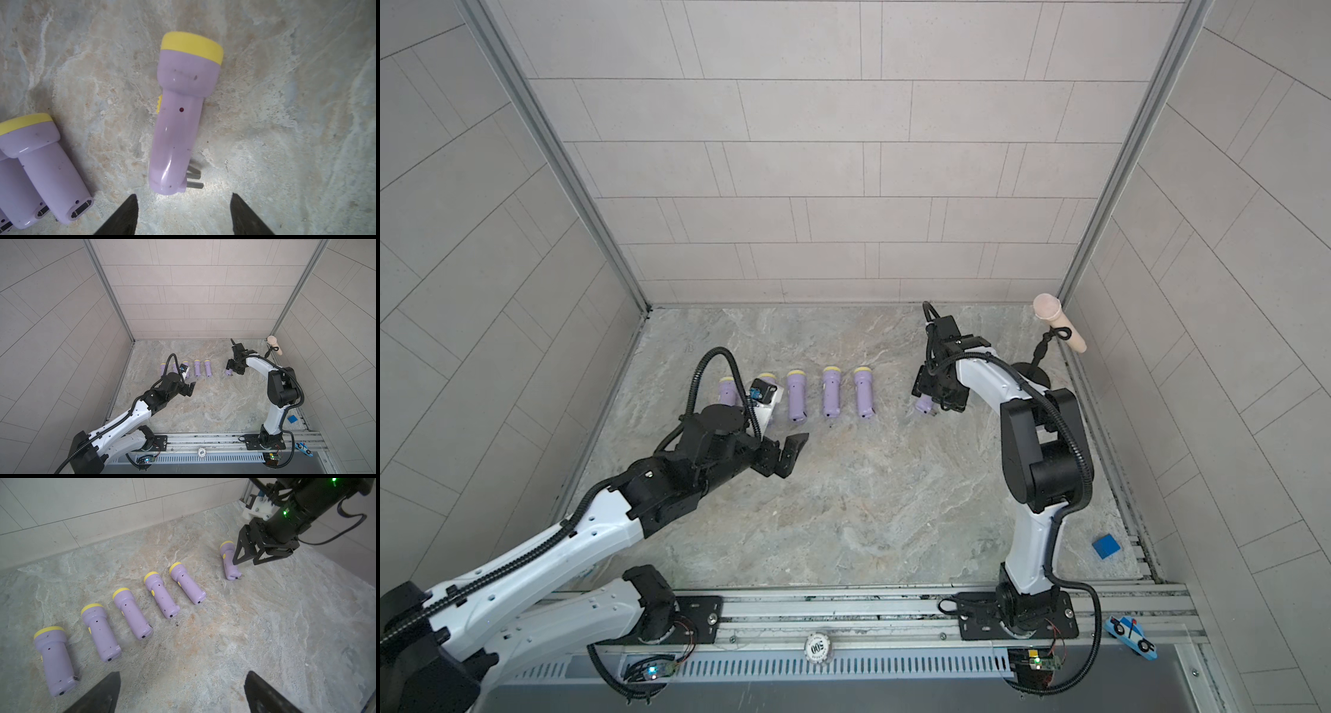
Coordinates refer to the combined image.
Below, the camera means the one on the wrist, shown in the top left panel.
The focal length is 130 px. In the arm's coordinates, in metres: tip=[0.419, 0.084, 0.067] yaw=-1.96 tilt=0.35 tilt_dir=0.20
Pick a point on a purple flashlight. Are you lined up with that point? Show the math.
Purple flashlight: pixel (179, 122)
Where the gripper would land: (192, 164)
Offset right in the picture ≈ -0.007 m
Offset up in the picture ≈ 0.050 m
Picture right, in the arm's axes = (cos(yaw), sin(yaw)) = (cos(-1.96), sin(-1.96)) = (-0.379, -0.925)
Picture up, in the arm's axes = (-sin(yaw), cos(yaw)) = (0.925, -0.379)
Move = offset right × picture right + offset up × picture up = -0.007 × (-0.379, -0.925) + 0.050 × (0.925, -0.379) = (0.049, -0.012) m
Goal = tip + move = (0.419, 0.084) + (0.049, -0.012) = (0.468, 0.072) m
Distance to move = √(0.049² + (-0.012)²) = 0.050 m
Lined up (within 0.02 m)? 0.050 ≥ 0.02, so no
